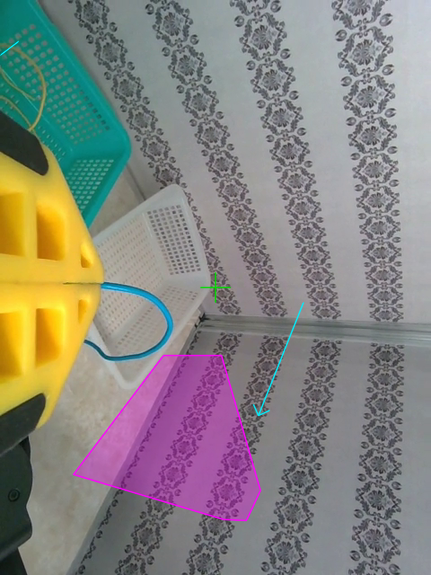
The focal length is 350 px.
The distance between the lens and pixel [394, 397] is 71.0 centimetres.
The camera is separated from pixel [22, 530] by 20.0 centimetres.
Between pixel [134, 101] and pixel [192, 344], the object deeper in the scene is pixel [192, 344].
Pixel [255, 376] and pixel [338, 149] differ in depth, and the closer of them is pixel [338, 149].
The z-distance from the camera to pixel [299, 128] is 58.8 centimetres.
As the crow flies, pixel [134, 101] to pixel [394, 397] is 77.2 centimetres.
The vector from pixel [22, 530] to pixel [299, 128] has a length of 61.2 centimetres.
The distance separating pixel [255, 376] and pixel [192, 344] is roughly 23.0 centimetres.
